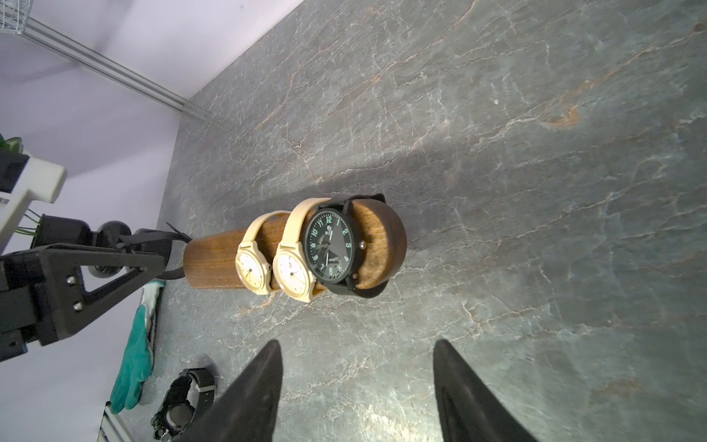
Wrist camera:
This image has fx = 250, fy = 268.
Let me check the distance from the spot at <184, 211> to the stand seen at <382, 245>. 0.538 metres
which of the spot at <315, 69> and the stand seen at <382, 245> does the camera see from farther away The spot at <315, 69>
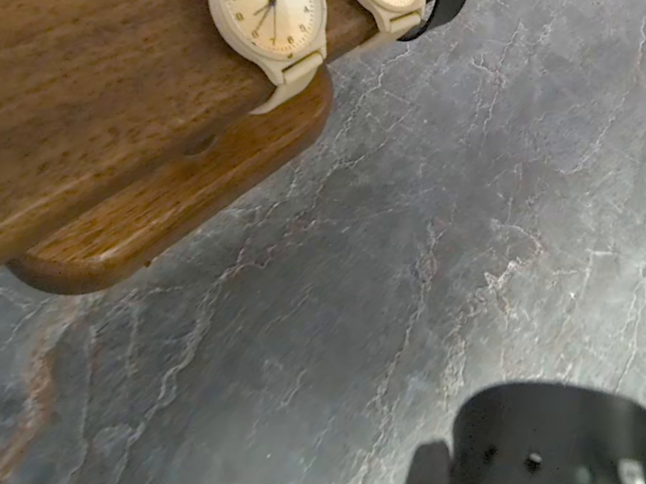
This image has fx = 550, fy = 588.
Let me check the distance from the spot at <242, 199> to the counter seen at <586, 119>. 0.187 metres
which of the spot at <64, 452> and the cream watch seen at <268, 7> does the camera see from farther away The spot at <64, 452>
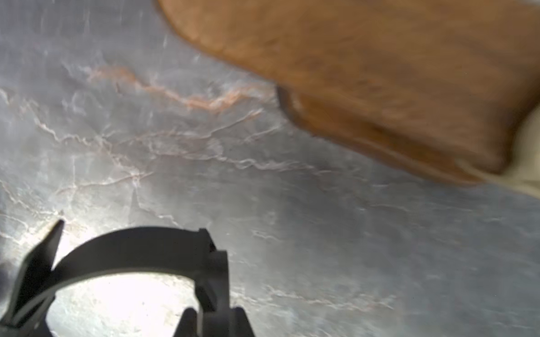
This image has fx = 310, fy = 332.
Let me check the distance from the spot at <128, 222> to the spot at <250, 55>. 0.115 metres
which of the spot at <352, 98> and the spot at <273, 324> does the camera see from farther away The spot at <273, 324>
